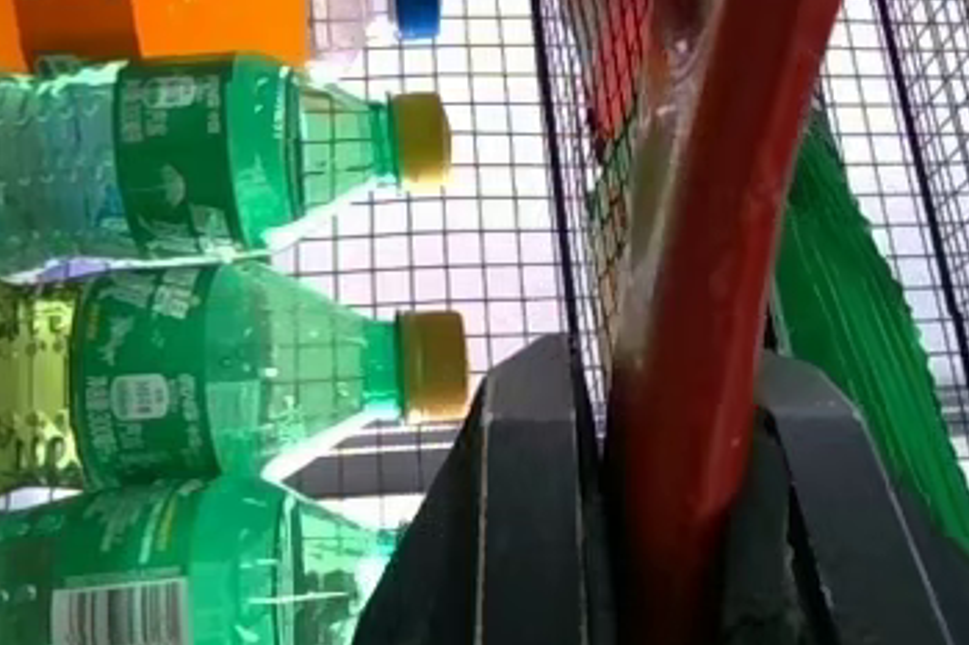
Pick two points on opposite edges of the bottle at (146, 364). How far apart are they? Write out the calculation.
Actual size ≈ 5.4 cm
Opposite edges: (142, 269), (151, 479)
Apparent size = √((151 − 142)² + (479 − 269)²) = 210 px
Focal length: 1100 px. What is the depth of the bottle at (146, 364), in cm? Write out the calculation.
Distance = focal length × actual size ÷ apparent size = 1100 × 5.4 ÷ 210 = 28.3 cm
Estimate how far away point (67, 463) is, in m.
0.275
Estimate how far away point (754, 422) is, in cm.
7.5
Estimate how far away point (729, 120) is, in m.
0.064
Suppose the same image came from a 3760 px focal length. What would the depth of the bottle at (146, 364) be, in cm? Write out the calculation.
Distance = focal length × actual size ÷ apparent size = 3760 × 5.4 ÷ 210 = 96.7 cm
